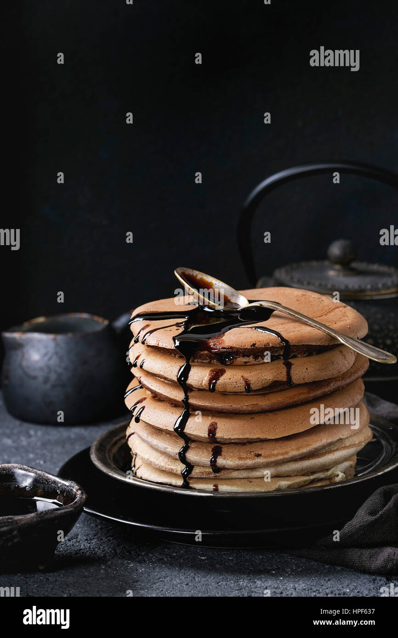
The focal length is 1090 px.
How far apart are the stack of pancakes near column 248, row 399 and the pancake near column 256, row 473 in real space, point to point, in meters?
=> 0.041 m.
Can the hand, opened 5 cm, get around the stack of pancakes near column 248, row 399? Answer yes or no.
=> No.
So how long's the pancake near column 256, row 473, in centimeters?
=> 13.1 cm.
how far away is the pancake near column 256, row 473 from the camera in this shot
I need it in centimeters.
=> 58.6 cm.
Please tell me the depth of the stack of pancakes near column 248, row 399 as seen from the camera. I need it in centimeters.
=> 58.4 cm.
